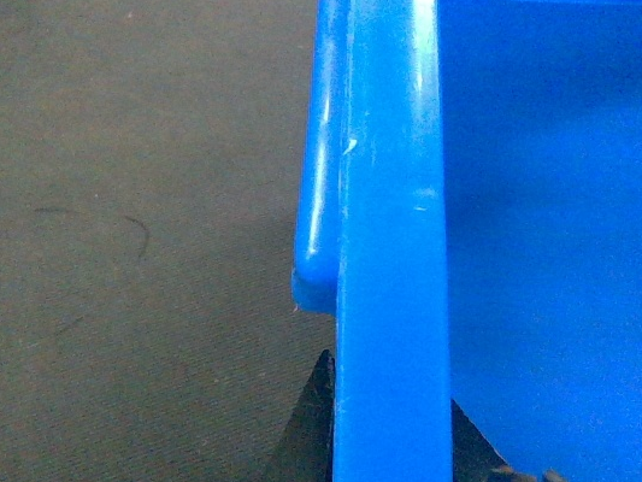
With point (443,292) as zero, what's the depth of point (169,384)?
0.199 meters

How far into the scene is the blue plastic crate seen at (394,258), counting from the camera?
0.067 meters

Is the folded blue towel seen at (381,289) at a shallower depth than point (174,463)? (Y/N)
not in view

